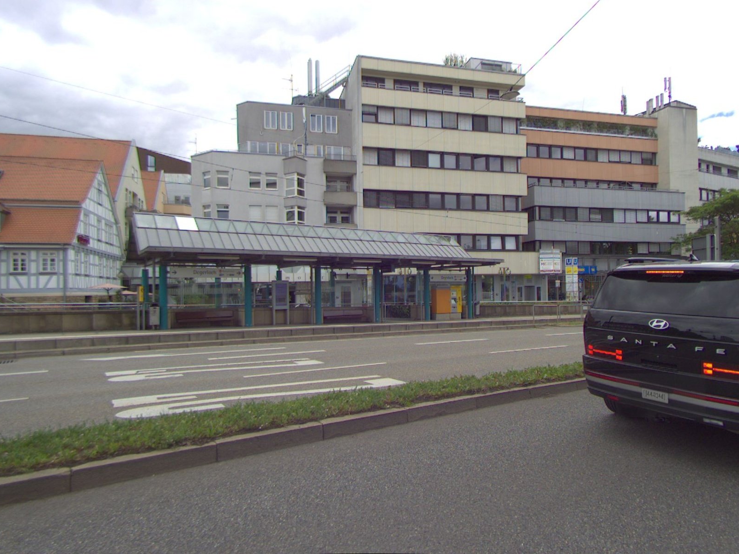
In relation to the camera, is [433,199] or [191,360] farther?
[433,199]

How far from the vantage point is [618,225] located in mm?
54043

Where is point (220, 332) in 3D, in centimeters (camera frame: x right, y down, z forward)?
(-566, 202, 1729)

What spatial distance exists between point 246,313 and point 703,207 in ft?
139

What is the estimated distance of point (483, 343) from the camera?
12.7m

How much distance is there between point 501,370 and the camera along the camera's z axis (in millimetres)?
8165

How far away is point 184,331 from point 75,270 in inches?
787

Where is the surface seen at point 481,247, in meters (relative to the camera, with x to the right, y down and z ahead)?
(11.12, -2.86, 45.00)

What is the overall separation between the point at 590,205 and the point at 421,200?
23326 millimetres

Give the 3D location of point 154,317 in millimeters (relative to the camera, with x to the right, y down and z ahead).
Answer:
(-8389, 1524, 17891)

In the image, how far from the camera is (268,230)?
22.8 meters

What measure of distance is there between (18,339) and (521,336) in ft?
53.0

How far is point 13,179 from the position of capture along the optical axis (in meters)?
32.7

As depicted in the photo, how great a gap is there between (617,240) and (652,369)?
66.0m

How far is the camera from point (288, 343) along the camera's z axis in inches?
563

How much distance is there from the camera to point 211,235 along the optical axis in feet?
68.2

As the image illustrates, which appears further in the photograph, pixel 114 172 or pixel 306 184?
pixel 114 172

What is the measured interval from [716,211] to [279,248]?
43.4 m

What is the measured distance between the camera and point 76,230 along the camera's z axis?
31559mm

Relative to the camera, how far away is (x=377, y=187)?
1667 inches

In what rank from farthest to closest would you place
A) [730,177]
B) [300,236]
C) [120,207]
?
[730,177] → [120,207] → [300,236]

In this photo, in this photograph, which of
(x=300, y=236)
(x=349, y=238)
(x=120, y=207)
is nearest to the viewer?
(x=300, y=236)

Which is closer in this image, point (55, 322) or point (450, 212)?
point (55, 322)
